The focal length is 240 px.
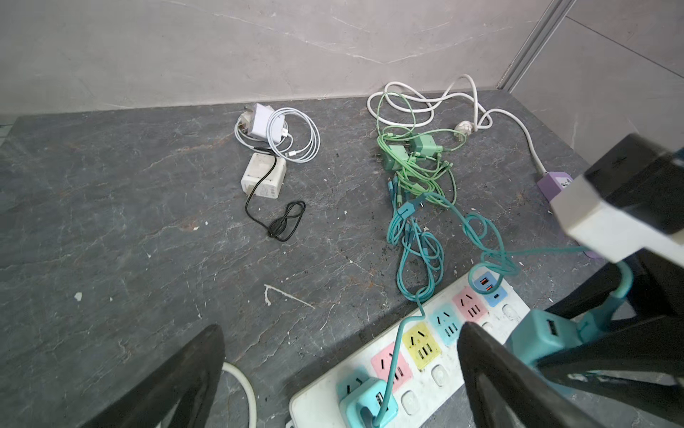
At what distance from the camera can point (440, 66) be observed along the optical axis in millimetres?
633

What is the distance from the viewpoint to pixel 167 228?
32.7cm

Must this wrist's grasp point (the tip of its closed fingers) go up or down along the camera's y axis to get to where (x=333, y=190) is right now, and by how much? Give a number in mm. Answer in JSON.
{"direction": "up", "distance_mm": 70}

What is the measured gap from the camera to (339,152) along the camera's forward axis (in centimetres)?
46.1

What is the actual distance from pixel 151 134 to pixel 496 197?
0.635 m

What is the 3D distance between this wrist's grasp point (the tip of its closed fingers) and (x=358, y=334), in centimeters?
21.8

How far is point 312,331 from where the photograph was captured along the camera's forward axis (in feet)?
0.925

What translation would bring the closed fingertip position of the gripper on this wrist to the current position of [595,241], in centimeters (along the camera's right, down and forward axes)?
(12.2, -3.3, 2.0)

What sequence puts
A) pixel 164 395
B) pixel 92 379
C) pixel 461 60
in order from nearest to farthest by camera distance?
pixel 164 395 → pixel 92 379 → pixel 461 60

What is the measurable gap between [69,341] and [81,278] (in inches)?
2.55

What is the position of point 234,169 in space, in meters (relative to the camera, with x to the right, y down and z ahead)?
(-0.180, -0.052, 0.401)

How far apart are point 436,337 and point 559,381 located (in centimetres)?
12.1

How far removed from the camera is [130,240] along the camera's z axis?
1.019 feet

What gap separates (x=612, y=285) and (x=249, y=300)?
12.73 inches

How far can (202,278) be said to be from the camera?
0.297 metres

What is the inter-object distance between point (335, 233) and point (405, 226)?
112mm

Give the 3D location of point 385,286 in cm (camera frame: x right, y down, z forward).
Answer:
(5.9, 10.7, 32.5)

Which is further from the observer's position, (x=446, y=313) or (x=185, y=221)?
(x=185, y=221)

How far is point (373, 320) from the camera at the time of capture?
29.9 centimetres

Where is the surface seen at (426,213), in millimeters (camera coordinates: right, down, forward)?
(143, 17, 407)

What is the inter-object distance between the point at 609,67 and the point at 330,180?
700mm

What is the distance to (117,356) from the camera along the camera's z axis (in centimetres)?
24.3

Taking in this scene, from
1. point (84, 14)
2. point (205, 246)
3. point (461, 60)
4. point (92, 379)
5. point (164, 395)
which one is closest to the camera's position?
point (164, 395)

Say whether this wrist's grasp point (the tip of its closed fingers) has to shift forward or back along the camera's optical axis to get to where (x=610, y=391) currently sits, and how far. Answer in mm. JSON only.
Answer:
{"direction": "forward", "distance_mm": 51}

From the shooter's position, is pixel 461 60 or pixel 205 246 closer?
pixel 205 246

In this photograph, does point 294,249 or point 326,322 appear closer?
point 326,322

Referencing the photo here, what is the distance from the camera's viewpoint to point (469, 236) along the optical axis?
0.393 meters
